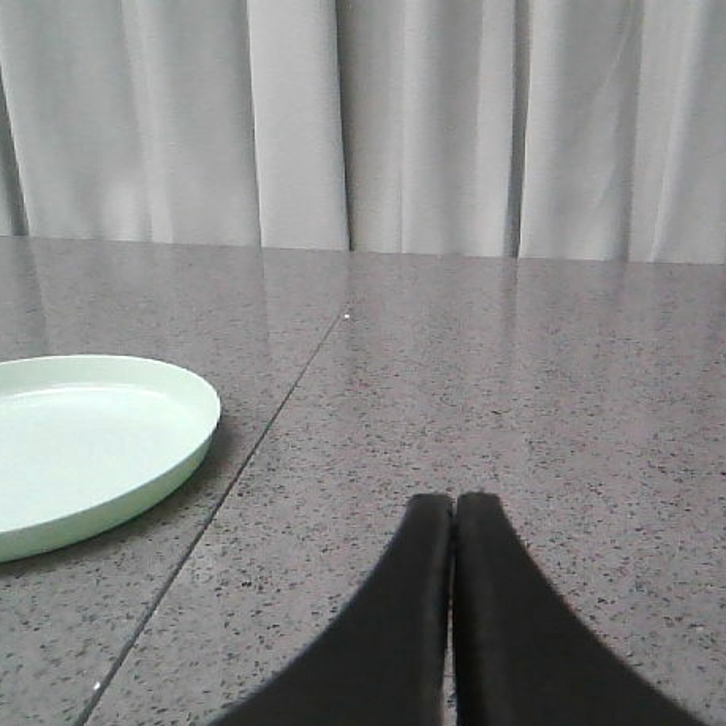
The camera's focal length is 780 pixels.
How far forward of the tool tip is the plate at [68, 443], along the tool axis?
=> roughly 25.6 centimetres
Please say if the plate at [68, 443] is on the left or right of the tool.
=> left
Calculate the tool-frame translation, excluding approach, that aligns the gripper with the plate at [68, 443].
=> left 19.2 centimetres and down 11.5 centimetres
